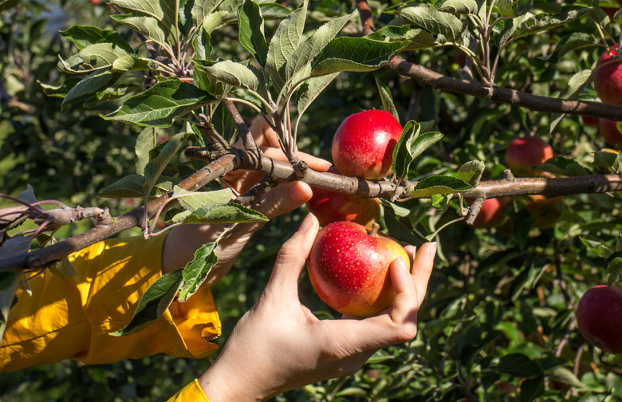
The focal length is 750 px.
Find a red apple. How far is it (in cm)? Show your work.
Position in the image: (353, 268)
Opposite edges: (326, 225), (380, 311)
Apparent size = √((380 - 326)² + (311 - 225)²) = 102 px
True size ≈ 7.6 cm
Depth = focal length × true size / apparent size = 750 × 7.6 / 102 = 55.9 cm
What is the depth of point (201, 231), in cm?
62.0
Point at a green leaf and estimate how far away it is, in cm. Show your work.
Position in the image: (161, 104)
Opposite edges: (104, 118), (208, 93)
Apparent size = √((208 - 104)² + (118 - 93)²) = 107 px
True size ≈ 6.6 cm
Depth = focal length × true size / apparent size = 750 × 6.6 / 107 = 46.3 cm
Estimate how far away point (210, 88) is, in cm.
47.3
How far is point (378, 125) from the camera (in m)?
0.567
